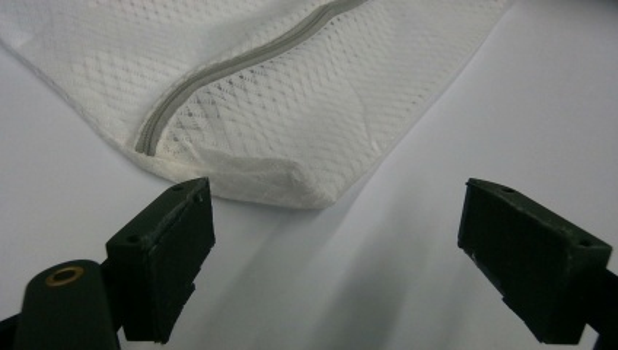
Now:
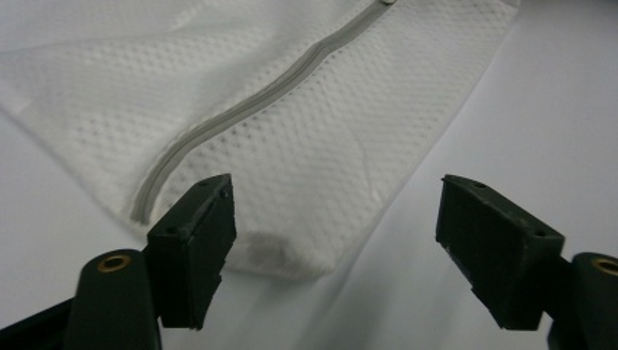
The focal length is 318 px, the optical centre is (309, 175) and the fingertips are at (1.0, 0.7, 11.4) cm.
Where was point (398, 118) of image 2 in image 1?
[398, 80]
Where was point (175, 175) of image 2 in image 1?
[182, 110]
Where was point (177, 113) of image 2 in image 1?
[182, 60]
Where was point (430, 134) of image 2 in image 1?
[429, 95]
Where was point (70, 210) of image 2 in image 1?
[73, 140]
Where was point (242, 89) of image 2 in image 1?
[250, 40]
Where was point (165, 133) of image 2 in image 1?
[170, 77]
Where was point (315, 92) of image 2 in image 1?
[320, 50]
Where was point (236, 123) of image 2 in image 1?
[244, 68]
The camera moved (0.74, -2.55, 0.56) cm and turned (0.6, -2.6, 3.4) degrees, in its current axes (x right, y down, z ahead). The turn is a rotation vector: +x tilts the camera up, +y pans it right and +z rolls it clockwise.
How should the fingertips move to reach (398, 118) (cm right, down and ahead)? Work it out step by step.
Same point in image 1: (398, 80)
Lens distortion: small
Without the rotation = (398, 80) rotated by (-0.6, 2.6, -3.4) degrees = (408, 77)
Disparity in y = 77 - 118 = -41 px
Pixels from centre = 77 - 175 = -98 px
Depth = (focal length * move down - pixels from centre * move ahead) / disparity = (318 * (-2.55) - (-98) * 0.56) / (-41) = (-810.9 - (-54.88)) / (-41) = -756.02 / (-41) = 18.4 cm
Right of the camera = (x - centre x) * depth / focal length = (398 - 309) * 18.4 / 318 = 5.1 cm
Down from the camera = (y - centre y) * depth / focal length = (118 - 175) * 18.4 / 318 = -3.3 cm
From the fingertips = (right, down, depth) - fingertips = (5.1, -3.3, 18.4) - (1.0, 0.7, 11.4) = (4.1, -4.0, 7.0) cm
Would the fingertips close on that exact spot? no
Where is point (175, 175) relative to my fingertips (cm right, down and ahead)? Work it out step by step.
Same point in image 1: (182, 110)
Lens distortion: small
Without the rotation = (182, 110) rotated by (-0.6, 2.6, -3.4) degrees = (195, 122)
Disparity in y = 122 - 175 = -53 px
Pixels from centre = 122 - 175 = -53 px
Depth = (focal length * move down - pixels from centre * move ahead) / disparity = (318 * (-2.55) - (-53) * 0.56) / (-53) = (-810.9 - (-29.68)) / (-53) = -781.22 / (-53) = 14.7 cm
Right of the camera = (x - centre x) * depth / focal length = (175 - 309) * 14.7 / 318 = -6.2 cm
Down from the camera = (y - centre y) * depth / focal length = (175 - 175) * 14.7 / 318 = 0.0 cm
From the fingertips = (right, down, depth) - fingertips = (-6.2, 0.0, 14.7) - (1.0, 0.7, 11.4) = (-7.2, -0.7, 3.3) cm
Would the fingertips close on that exact spot? no
